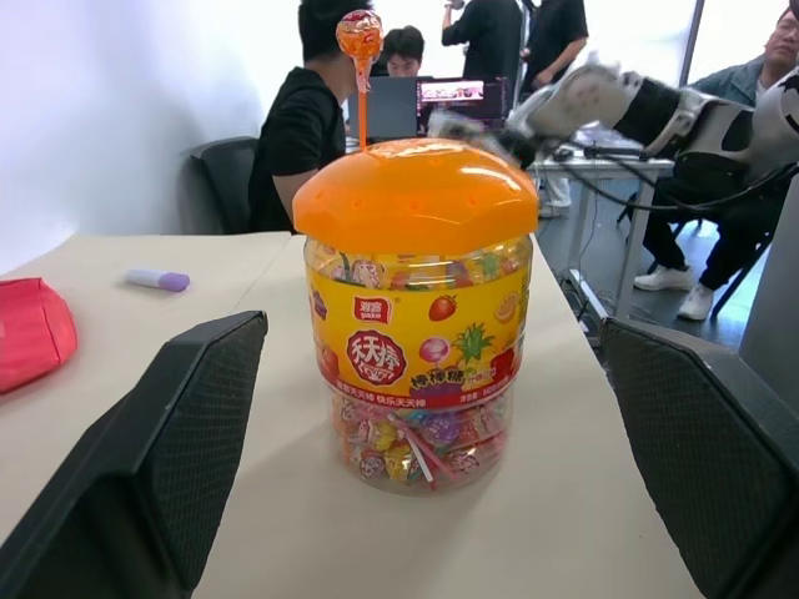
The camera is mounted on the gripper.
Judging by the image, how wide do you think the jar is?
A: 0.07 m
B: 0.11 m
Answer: B: 0.11 m
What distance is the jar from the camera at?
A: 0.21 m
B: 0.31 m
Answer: A: 0.21 m
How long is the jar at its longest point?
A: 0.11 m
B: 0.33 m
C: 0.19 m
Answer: C: 0.19 m
